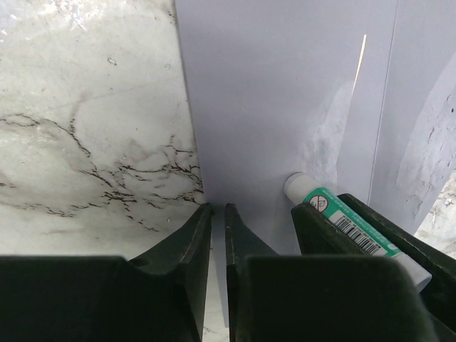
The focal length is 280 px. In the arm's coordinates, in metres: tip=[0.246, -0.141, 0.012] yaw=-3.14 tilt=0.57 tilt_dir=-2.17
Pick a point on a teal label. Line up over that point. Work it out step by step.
Teal label: pixel (374, 244)
Where the gripper would land: (215, 206)
Gap right in the image ≈ 0.054 m
Gap up in the image ≈ 0.002 m
Image right, in the arm's axes = (cos(yaw), sin(yaw)) = (cos(-3.14), sin(-3.14)) = (-1.000, -0.002)
Image up, in the arm's axes = (-sin(yaw), cos(yaw)) = (0.002, -1.000)
Move = gap right × image right + gap up × image up = 0.054 × (-1.000, -0.002) + 0.002 × (0.002, -1.000) = (-0.054, -0.002) m
Target = tip + move = (0.246, -0.141) + (-0.054, -0.002) = (0.192, -0.143) m
Distance to move = √((-0.054)² + (-0.002)²) = 0.054 m
Lined up to begin with (within 0.02 m)? 0.054 ≥ 0.02, so no
